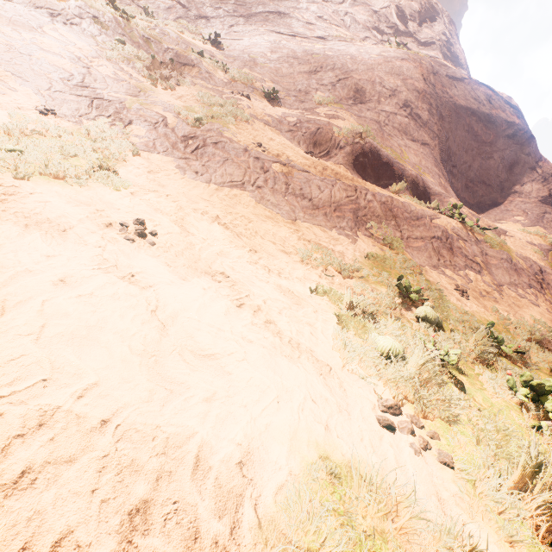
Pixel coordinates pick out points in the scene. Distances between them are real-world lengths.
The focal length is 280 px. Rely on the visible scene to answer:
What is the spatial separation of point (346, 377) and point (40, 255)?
116 inches

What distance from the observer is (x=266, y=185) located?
6.74 meters

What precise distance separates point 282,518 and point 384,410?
4.37ft

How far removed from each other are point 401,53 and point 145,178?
58.7 feet

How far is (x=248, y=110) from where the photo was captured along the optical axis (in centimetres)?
934

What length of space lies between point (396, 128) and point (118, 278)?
14.1 meters

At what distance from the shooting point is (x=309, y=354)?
8.68ft

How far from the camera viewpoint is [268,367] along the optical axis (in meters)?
2.31

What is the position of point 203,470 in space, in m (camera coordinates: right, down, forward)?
(-0.37, 1.01, 1.43)

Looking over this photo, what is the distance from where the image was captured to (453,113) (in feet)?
49.9

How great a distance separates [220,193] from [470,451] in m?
5.81

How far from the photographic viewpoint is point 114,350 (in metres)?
1.86

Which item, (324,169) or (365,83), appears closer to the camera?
(324,169)

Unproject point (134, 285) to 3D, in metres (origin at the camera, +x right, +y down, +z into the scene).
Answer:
(-1.31, 0.08, 2.57)

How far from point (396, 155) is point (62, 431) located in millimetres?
13123

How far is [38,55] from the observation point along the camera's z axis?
7199 mm

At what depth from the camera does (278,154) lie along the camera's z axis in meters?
7.53

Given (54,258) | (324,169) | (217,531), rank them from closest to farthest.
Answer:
(217,531), (54,258), (324,169)

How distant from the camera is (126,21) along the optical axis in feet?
32.4

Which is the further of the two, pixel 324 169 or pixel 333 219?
pixel 324 169

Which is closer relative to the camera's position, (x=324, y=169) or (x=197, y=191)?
(x=197, y=191)

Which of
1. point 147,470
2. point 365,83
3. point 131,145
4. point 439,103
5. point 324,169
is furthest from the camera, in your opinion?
point 439,103

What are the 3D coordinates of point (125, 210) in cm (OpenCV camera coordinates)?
(-215, -94, 394)
